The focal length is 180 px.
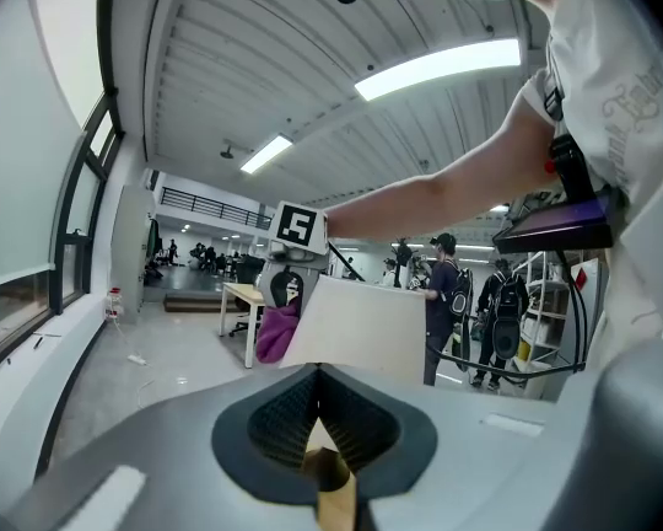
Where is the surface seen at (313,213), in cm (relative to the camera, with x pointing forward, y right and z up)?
(27.7, -2.6, 8.0)

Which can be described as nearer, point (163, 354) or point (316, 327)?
point (316, 327)

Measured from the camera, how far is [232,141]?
91.69 inches

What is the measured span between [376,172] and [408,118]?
4.166 feet

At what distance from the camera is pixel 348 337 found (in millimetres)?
177

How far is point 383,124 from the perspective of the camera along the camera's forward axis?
1871 millimetres

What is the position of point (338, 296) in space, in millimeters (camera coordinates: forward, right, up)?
(196, 7, -34)

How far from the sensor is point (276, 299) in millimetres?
308

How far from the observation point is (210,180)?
337.1 centimetres

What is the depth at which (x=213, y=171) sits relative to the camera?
10.548 ft

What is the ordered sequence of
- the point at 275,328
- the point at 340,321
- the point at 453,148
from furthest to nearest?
the point at 453,148 → the point at 275,328 → the point at 340,321

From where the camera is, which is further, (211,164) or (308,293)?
(211,164)

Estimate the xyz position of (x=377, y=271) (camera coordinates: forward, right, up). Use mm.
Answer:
(5095, 1279, -149)

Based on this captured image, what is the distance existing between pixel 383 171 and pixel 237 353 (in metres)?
3.408

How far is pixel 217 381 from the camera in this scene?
1284 millimetres

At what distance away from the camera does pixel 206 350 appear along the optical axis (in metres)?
1.711

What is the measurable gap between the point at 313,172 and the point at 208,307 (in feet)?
10.463

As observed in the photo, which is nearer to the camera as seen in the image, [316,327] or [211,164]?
[316,327]

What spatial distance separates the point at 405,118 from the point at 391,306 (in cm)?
238.9

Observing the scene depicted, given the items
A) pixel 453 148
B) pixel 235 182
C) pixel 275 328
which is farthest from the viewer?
pixel 235 182

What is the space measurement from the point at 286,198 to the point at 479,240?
5.568 meters

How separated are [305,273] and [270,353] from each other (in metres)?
0.139

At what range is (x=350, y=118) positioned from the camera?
5.434 ft
